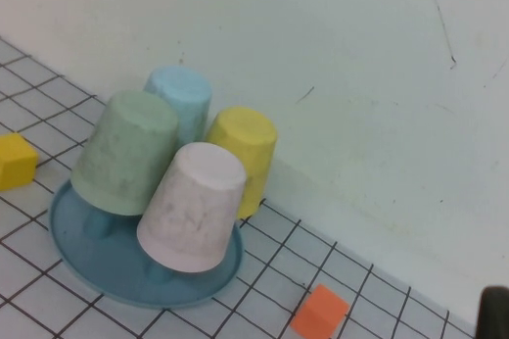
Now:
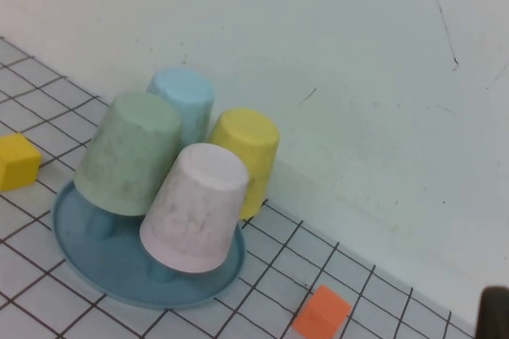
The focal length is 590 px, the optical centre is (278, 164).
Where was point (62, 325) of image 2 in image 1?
[59, 325]
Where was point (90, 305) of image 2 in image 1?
[87, 304]
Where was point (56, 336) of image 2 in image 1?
[53, 336]
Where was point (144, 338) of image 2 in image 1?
[141, 338]
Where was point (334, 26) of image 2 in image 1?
[331, 25]
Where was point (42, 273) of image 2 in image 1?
[39, 273]
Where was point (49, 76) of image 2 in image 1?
[46, 75]
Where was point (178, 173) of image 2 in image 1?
[175, 172]
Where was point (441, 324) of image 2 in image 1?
[440, 323]
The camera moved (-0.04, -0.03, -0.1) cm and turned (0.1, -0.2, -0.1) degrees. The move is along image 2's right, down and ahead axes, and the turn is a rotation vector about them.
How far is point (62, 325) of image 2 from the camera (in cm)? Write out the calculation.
Match in image 1: (59, 325)
Lens distortion: small
With the camera's turn undone = (59, 325) rotated by (-0.1, 0.2, 0.1) degrees = (61, 326)
Disparity in x = 61 - 62 = -1 px, too small to triangulate
Estimated depth ≈ 40.5 cm
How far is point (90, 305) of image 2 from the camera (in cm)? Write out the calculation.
Match in image 1: (87, 304)
Lens distortion: small
With the camera's turn undone = (87, 304) rotated by (-0.1, 0.2, 0.1) degrees = (89, 305)
Disparity in x = 89 - 90 = -1 px, too small to triangulate
Estimated depth ≈ 42.6 cm
